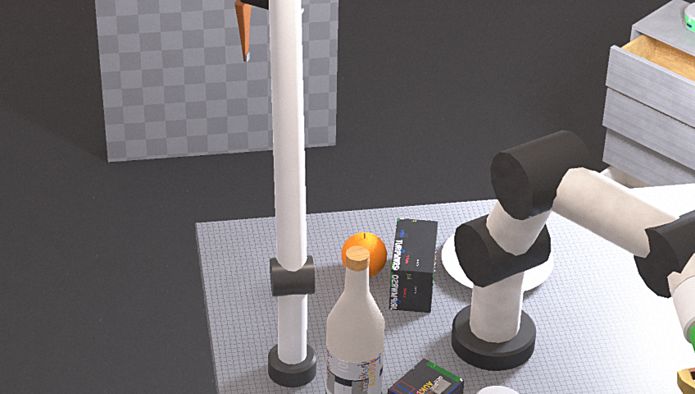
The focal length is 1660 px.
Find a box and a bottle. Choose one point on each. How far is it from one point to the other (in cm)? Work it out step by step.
Box: pixel (413, 265), depth: about 243.1 cm
Bottle: pixel (355, 333), depth: about 212.9 cm
Gap in the image plane: about 11.5 cm
Depth gap = 243.1 - 212.9 = 30.2 cm
Straight-line distance = sqrt(gap in the image plane^2 + depth gap^2) = sqrt(11.5^2 + 30.2^2) = 32.3 cm
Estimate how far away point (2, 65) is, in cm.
430.0
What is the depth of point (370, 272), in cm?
250.0
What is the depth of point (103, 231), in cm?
374.7
